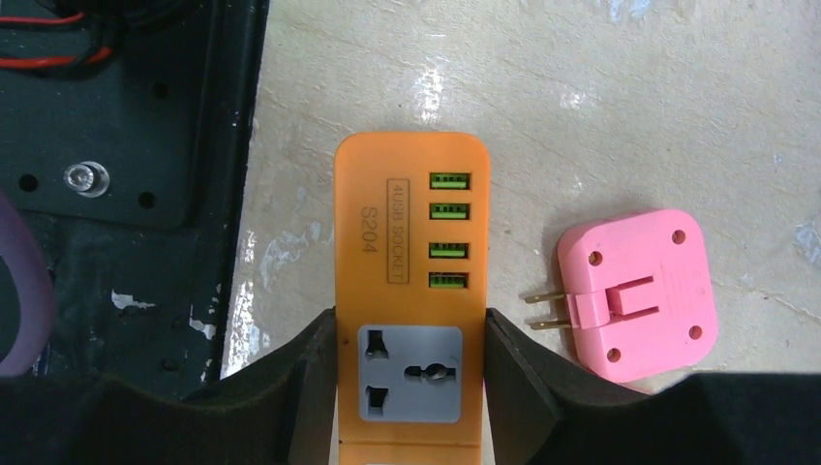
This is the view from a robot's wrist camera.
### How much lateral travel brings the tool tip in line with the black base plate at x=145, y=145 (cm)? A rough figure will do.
10 to the left

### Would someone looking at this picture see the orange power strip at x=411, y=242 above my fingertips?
Yes.

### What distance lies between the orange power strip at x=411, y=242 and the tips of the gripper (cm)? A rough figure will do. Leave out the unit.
4

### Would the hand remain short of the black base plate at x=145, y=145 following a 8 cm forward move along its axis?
No.

